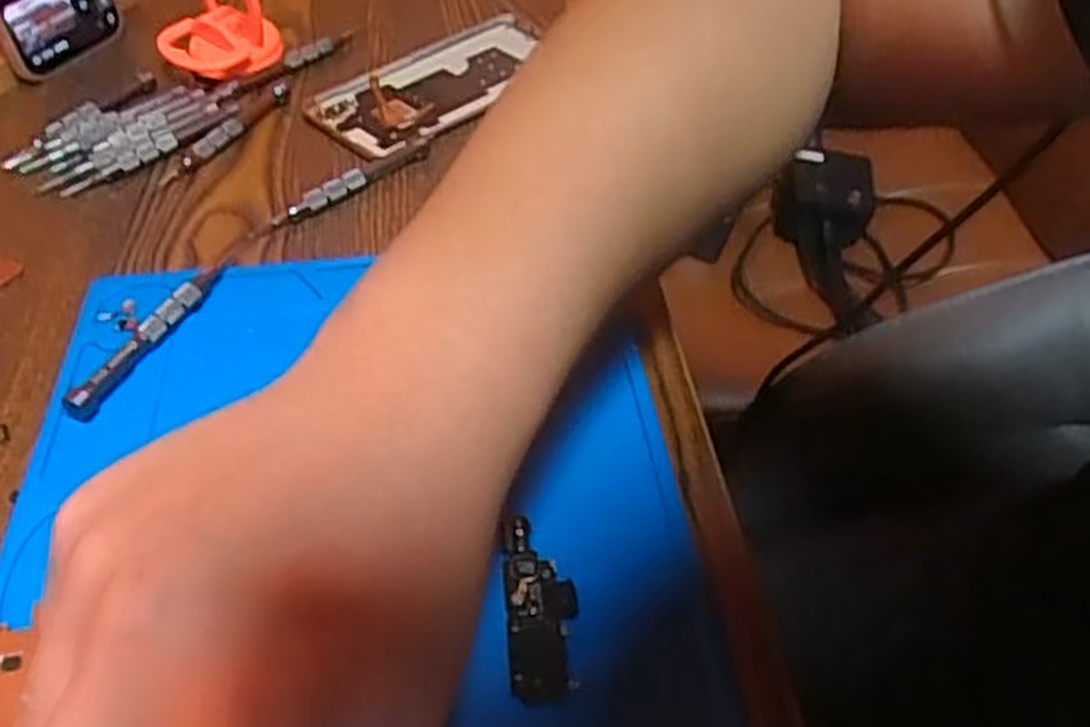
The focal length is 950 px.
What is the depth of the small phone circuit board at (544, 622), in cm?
29.5
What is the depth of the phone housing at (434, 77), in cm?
52.9
